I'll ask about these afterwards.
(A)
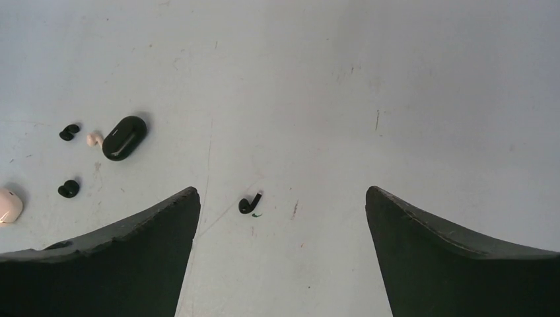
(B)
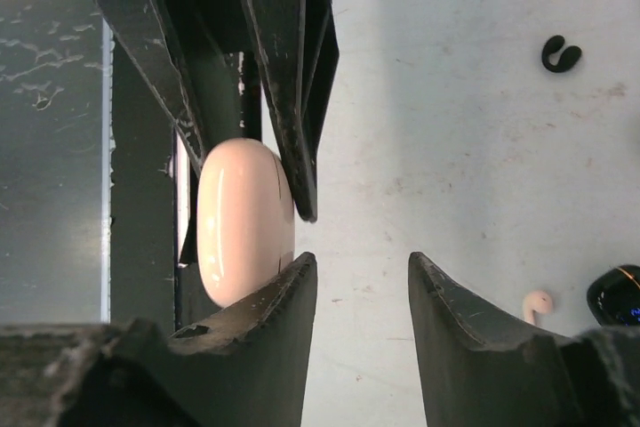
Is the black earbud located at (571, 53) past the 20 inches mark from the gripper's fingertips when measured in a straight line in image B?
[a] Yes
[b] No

[b]

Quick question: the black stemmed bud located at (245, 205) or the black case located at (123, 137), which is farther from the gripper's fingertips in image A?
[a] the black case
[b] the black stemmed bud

[a]

